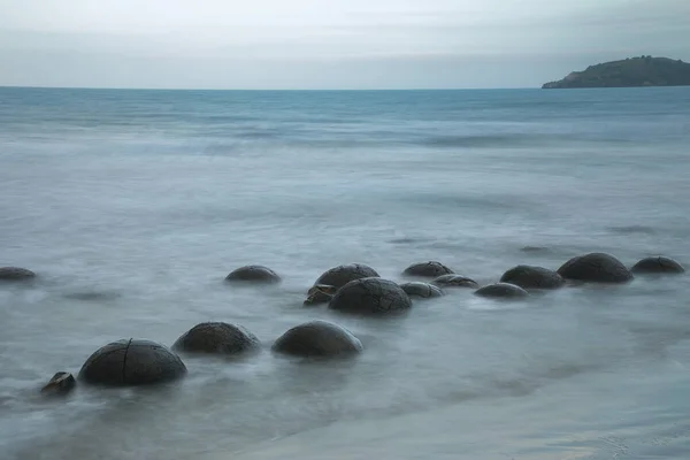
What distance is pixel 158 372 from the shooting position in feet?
20.3

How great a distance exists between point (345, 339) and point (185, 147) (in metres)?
30.4

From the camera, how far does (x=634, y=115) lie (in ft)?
212

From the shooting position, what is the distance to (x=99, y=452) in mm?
5125

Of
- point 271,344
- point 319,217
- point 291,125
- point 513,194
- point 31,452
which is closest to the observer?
point 31,452

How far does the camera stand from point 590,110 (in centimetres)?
7612

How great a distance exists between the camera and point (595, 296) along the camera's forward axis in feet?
30.3

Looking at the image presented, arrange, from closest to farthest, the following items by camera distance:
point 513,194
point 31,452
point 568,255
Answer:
point 31,452 → point 568,255 → point 513,194

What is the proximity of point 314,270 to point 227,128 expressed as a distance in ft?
143

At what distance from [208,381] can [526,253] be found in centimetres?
676

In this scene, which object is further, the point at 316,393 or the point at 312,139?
the point at 312,139

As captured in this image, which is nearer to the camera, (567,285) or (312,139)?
(567,285)

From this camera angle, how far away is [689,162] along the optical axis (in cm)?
2716

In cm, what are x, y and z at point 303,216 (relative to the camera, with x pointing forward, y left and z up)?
(1628, 73, 23)

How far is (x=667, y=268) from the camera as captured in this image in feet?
34.3

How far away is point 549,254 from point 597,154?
20.3 meters

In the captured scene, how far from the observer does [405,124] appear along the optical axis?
2335 inches

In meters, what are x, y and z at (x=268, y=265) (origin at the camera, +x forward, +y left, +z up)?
(11.48, 0.94, -0.43)

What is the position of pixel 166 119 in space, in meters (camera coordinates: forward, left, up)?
(64.19, 12.33, 7.65)

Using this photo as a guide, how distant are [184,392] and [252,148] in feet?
101

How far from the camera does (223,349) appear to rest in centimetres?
692

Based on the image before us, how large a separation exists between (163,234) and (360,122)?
5019 centimetres

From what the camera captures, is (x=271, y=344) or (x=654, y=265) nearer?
(x=271, y=344)
